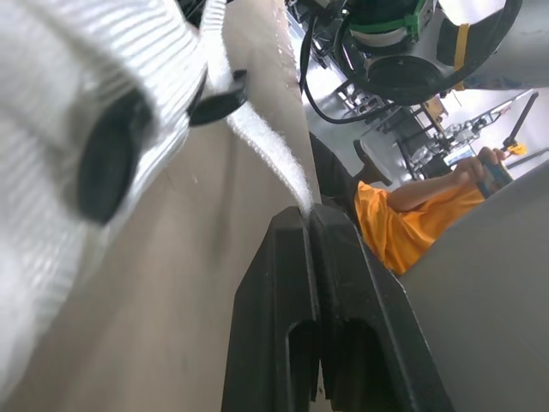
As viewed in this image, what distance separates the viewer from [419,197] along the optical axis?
1081 millimetres

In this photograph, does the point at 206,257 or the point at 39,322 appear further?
the point at 206,257

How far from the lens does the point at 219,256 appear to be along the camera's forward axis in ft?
0.450

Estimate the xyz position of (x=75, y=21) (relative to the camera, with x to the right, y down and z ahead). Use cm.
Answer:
(-4.6, -4.2, 7.7)

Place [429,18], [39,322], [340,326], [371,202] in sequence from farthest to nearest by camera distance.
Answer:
[371,202], [429,18], [39,322], [340,326]

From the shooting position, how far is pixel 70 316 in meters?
0.088

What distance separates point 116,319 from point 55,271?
2.3cm

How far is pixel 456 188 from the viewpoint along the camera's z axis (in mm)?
1016

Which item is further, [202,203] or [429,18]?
[429,18]

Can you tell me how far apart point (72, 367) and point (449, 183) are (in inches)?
43.41

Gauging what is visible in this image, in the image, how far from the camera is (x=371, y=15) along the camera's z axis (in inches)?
9.97

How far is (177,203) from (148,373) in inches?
2.40

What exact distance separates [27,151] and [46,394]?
56 millimetres

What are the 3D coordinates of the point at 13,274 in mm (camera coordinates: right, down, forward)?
(-57, 15, 73)

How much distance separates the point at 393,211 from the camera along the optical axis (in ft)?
3.641

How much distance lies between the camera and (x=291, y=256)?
68 mm

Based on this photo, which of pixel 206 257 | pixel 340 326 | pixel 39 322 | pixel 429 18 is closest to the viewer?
pixel 340 326

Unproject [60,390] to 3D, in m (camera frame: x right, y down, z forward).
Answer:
(-0.051, 0.044, 0.079)

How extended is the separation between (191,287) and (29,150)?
0.067m

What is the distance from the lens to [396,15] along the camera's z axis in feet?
0.805

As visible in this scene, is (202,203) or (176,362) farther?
(202,203)

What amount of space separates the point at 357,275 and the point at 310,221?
0.85 inches

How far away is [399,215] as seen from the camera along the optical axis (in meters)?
1.127
